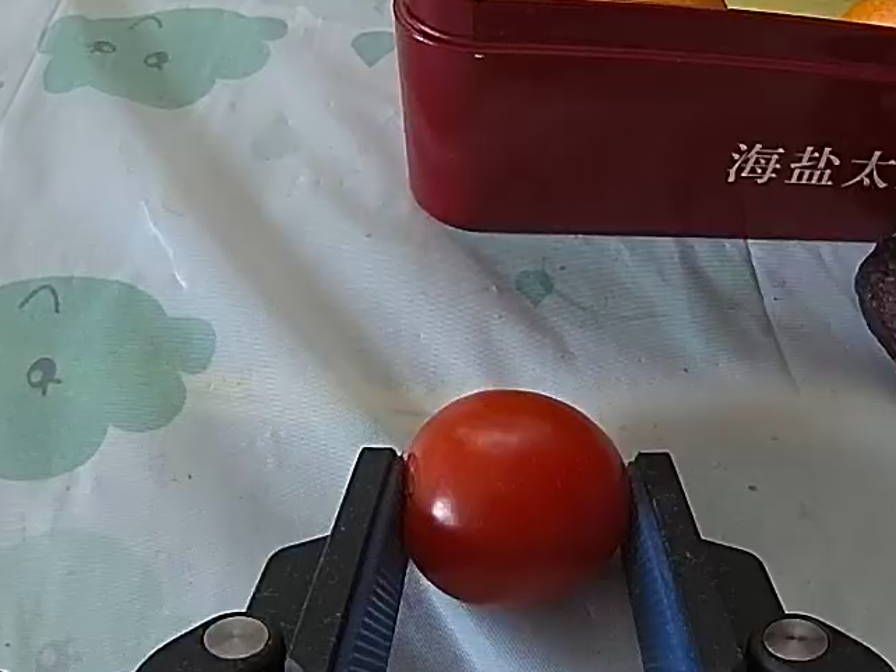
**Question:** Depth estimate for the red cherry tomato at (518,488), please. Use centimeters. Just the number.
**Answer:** 10.0

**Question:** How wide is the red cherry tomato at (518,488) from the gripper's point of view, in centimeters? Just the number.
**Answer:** 2.8

